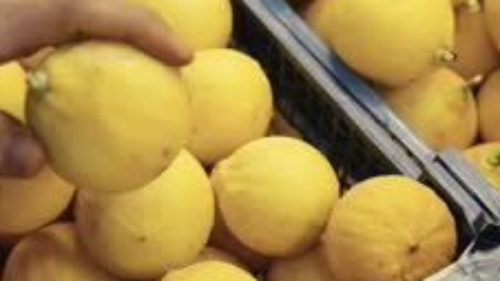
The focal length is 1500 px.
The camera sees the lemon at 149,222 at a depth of 71 cm.
